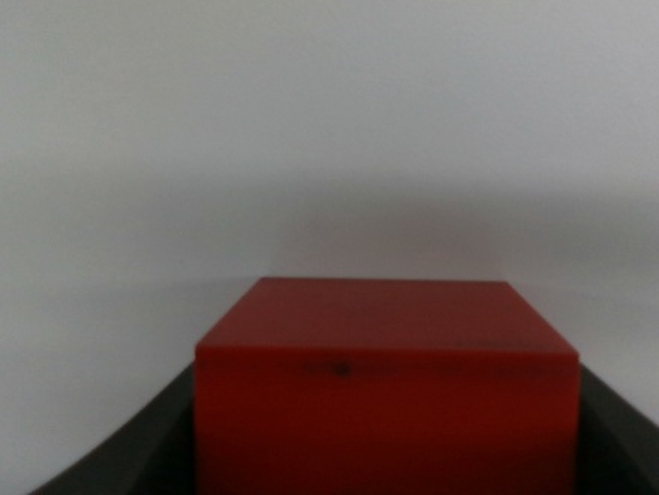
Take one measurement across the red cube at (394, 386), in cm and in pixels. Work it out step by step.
True size ≈ 5.6 cm
Endpoints: (195, 386), (578, 386)
Size in pixels = 578 - 195 = 383 px
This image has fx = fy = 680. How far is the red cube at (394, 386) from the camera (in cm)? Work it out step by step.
Distance = focal length * true size / size in pixels = 680 * 5.6 / 383 = 9.9 cm
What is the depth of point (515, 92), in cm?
13.7
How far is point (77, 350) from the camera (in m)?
0.147
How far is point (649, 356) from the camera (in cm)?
14.2
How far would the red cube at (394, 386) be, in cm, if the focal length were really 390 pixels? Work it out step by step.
Distance = focal length * true size / size in pixels = 390 * 5.6 / 383 = 5.7 cm
